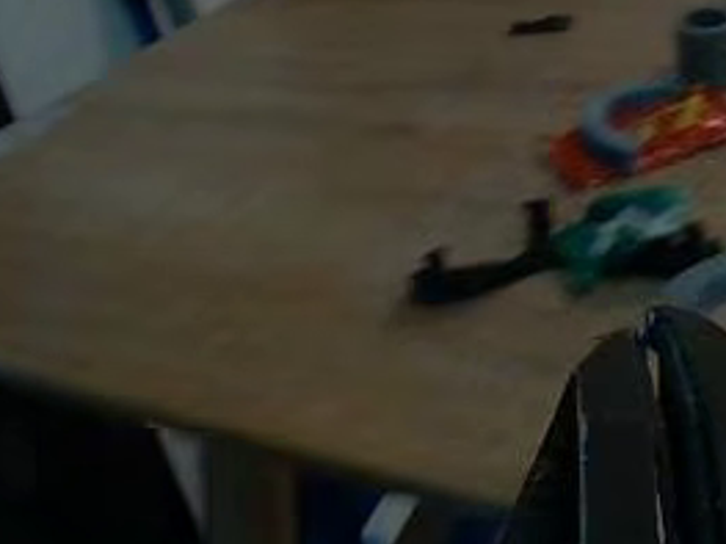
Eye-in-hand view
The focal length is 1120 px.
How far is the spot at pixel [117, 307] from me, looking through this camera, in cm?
47 centimetres, roughly.
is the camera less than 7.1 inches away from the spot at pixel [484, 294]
Nope.
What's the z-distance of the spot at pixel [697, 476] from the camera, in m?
It's about 0.08 metres away.
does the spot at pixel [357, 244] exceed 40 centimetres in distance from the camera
Yep.
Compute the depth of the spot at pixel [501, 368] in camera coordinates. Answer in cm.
Approximately 38 centimetres.
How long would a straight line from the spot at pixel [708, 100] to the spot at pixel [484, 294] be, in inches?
Estimated: 7 inches.
